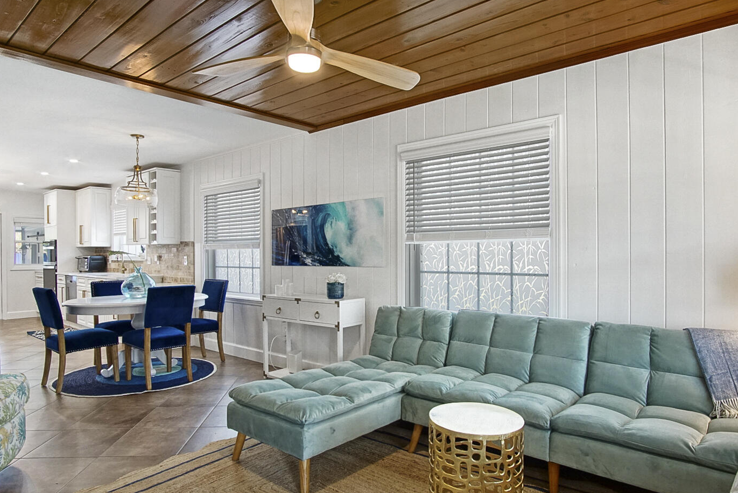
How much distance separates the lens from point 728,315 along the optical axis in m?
2.58

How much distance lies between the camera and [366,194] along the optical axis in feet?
14.3

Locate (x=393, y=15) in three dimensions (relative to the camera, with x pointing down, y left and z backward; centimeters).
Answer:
(-118, -13, -247)

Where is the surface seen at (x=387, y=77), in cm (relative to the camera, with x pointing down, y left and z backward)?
(-86, -9, -245)

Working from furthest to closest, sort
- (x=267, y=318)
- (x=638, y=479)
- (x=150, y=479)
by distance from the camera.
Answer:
(x=267, y=318)
(x=150, y=479)
(x=638, y=479)

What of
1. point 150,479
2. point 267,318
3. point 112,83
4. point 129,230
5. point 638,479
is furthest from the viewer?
point 129,230

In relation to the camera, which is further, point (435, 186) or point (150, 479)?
point (435, 186)

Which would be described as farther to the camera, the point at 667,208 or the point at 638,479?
the point at 667,208

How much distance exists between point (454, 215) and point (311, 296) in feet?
5.43

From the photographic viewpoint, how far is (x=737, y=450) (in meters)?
1.88

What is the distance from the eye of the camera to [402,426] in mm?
3432

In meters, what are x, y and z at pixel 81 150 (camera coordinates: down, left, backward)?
(-1.14, 3.43, -5.79)

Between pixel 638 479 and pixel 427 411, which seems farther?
pixel 427 411

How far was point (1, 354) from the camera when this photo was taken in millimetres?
6147

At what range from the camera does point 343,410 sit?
2627 millimetres

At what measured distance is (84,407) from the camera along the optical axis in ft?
12.9

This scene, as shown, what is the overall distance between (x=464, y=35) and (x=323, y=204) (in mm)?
2404

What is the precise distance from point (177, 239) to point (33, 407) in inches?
120

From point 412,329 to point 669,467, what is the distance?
1890 mm

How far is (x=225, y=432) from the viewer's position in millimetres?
3353

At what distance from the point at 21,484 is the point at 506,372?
9.34ft

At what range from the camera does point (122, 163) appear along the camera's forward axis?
6573 mm

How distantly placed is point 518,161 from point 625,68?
2.78 feet
